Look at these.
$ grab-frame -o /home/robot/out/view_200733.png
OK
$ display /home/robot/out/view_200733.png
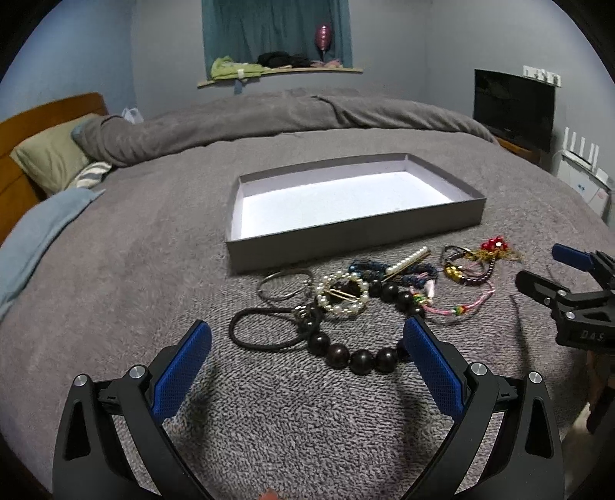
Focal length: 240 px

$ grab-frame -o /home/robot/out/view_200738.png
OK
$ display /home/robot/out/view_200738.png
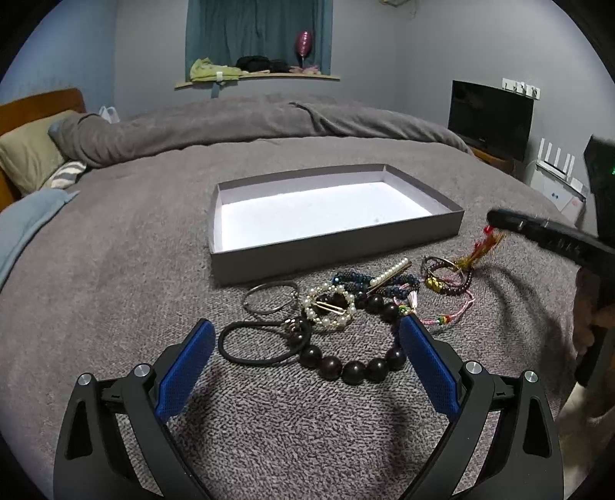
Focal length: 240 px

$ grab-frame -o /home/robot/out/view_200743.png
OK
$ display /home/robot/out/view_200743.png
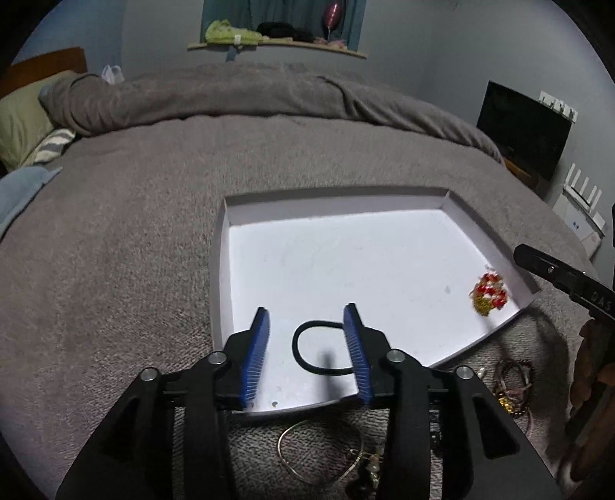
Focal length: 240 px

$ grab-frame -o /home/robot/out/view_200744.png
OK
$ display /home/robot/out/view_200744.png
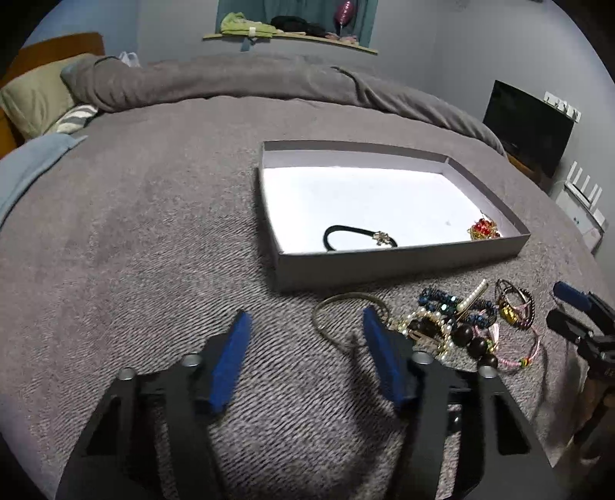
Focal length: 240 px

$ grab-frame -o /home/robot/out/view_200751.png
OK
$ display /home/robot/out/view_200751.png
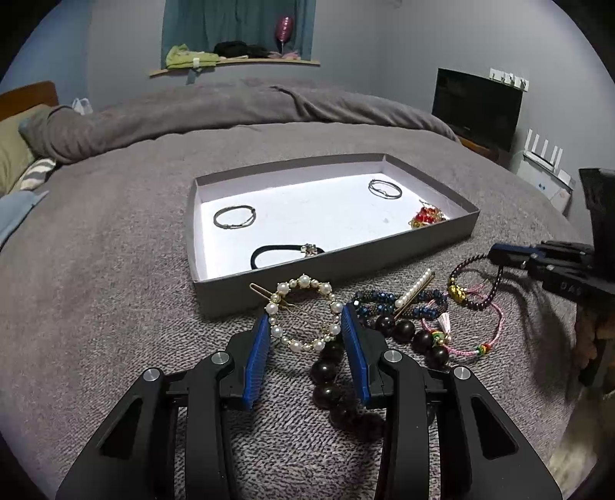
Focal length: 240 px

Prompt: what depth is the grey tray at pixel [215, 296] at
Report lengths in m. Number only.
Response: 0.136

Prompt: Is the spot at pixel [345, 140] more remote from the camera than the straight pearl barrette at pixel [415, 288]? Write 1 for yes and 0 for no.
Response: 1

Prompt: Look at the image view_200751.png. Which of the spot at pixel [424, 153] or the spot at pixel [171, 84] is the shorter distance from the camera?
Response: spot at pixel [424, 153]

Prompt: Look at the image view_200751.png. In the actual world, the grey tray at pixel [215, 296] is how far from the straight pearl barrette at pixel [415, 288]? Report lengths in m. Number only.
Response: 0.143

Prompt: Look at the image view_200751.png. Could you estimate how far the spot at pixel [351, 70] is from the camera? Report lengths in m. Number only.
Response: 1.939

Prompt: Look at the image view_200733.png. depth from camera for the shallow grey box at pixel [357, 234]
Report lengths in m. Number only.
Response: 0.206

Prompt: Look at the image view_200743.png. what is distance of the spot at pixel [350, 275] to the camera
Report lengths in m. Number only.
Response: 0.202

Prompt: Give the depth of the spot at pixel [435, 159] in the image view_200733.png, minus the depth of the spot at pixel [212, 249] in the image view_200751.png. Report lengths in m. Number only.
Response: 0.241

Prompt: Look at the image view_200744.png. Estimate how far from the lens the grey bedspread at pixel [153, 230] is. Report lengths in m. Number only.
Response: 0.177

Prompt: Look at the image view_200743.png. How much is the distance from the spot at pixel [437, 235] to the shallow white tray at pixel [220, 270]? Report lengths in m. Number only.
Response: 0.240

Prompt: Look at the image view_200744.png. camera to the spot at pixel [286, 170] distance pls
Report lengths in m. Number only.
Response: 0.272

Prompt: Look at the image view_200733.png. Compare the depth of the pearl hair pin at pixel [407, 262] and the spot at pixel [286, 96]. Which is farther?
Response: spot at pixel [286, 96]

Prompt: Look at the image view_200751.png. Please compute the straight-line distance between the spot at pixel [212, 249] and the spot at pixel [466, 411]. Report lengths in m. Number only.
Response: 0.214

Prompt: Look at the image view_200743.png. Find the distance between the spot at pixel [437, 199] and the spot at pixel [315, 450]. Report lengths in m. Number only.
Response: 0.314

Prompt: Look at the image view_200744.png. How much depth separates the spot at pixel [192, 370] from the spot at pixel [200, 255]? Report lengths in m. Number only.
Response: 0.096

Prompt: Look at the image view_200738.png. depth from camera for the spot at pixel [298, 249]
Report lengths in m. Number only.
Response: 0.197

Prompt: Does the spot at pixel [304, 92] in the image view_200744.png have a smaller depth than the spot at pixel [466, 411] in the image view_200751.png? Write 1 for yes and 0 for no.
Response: 0

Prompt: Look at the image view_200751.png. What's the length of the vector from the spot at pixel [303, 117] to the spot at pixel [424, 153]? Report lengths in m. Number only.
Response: 0.397

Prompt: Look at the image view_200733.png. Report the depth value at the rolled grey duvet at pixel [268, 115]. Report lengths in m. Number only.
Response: 0.710

